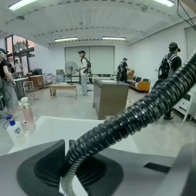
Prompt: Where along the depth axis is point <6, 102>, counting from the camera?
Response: The depth is 105.7 centimetres.

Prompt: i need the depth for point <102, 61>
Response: 586.4 centimetres.

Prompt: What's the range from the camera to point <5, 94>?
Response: I'd estimate 100.4 centimetres.

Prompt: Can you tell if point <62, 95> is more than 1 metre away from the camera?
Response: yes

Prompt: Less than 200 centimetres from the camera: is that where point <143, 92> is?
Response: no

